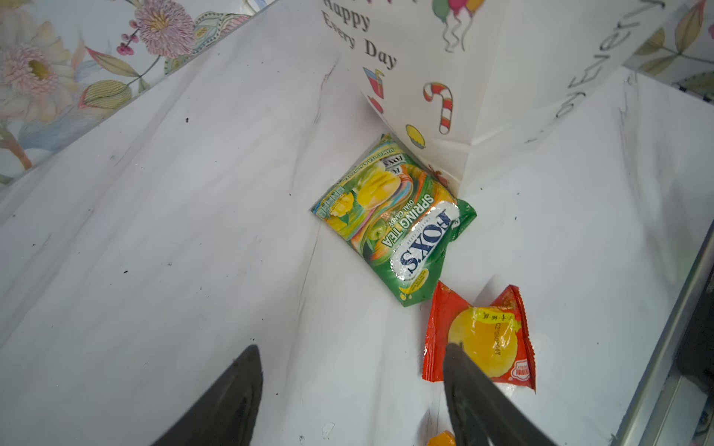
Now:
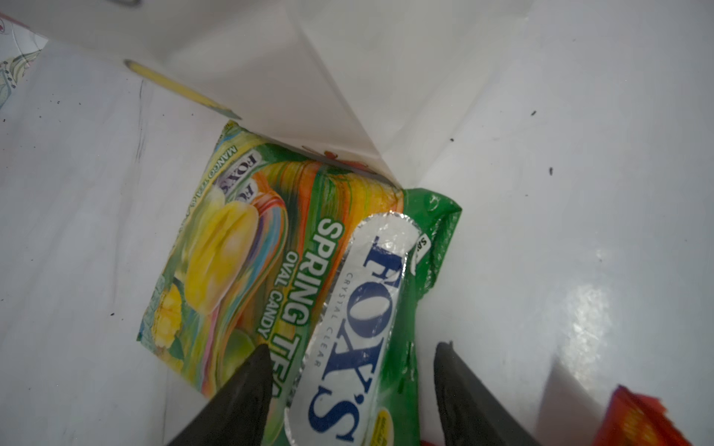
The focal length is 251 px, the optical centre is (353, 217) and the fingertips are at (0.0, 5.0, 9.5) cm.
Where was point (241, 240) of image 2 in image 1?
[391, 187]
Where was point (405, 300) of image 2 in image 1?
[445, 237]
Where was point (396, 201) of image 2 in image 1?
[454, 200]
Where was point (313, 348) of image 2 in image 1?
[407, 238]
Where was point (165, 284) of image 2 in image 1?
[344, 191]
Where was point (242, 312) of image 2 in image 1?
[385, 214]
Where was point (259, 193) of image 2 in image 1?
[402, 173]
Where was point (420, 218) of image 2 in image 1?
[461, 211]
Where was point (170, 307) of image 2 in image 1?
[346, 201]
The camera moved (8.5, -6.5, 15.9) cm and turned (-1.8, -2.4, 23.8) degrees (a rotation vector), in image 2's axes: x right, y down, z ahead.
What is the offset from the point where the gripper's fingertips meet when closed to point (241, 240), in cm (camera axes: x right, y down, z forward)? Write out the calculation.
In image 1: (391, 187)
Lens distortion: small
Corrected for the turn = (391, 187) rotated by (1.8, 2.4, -23.8) degrees = (385, 164)
Shift in x = 385 − 241 = 144 px
Pixels from centre = 385 − 353 = 32 px
Depth = (focal length × move right − pixels from centre × move ahead) ÷ shift = (251 × 8.5 − 32 × 15.9) ÷ 144 = (2133.5 − 508.8) ÷ 144 = 1624.7 ÷ 144 = 11.3 cm
Right of the camera = (x − centre x) × depth ÷ focal length = (241 − 353) × 11.3 ÷ 251 = -5.0 cm
Down from the camera = (y − centre y) × depth ÷ focal length = (240 − 217) × 11.3 ÷ 251 = 1.0 cm
Offset = (right, down, depth) − fingertips = (-5.0, 1.0, 11.3) − (0.0, 5.0, 9.5) = (-5.0, -4.0, 1.8) cm
Between the fingers? no
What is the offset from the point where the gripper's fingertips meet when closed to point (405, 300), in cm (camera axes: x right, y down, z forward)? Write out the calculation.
In image 1: (445, 237)
Lens distortion: small
Corrected for the turn = (445, 237) rotated by (1.8, 2.4, -23.8) degrees = (456, 188)
Shift in y = 188 − 300 = -112 px
Pixels from centre = 188 − 217 = -29 px
Depth = (focal length × move down − pixels from centre × move ahead) ÷ shift = (251 × (-6.5) − (-29) × 15.9) ÷ (-112) = (-1631.5 − (-461.1)) ÷ (-112) = -1170.4 ÷ (-112) = 10.5 cm
Right of the camera ≈ 2.2 cm
Down from the camera ≈ 3.2 cm
Offset = (right, down, depth) − fingertips = (2.2, 3.2, 10.5) − (0.0, 5.0, 9.5) = (2.2, -1.8, 1.0) cm
Between the fingers? no
